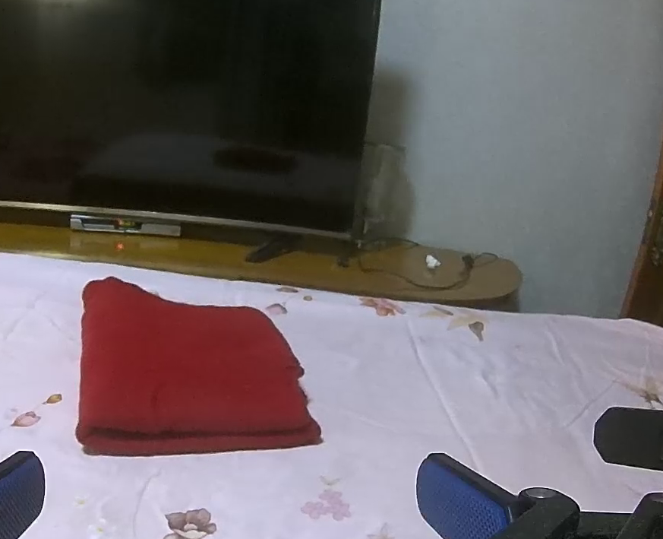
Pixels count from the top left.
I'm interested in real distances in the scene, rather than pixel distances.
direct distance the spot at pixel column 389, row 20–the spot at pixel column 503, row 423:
1.18 m
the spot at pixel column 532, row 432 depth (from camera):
0.62 m
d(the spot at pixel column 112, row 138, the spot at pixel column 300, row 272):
0.54 m
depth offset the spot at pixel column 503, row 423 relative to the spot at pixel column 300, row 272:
-0.64 m
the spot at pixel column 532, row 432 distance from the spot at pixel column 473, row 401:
0.09 m
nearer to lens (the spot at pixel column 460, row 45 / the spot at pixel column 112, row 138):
The spot at pixel column 112, row 138
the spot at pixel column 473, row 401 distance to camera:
0.68 m
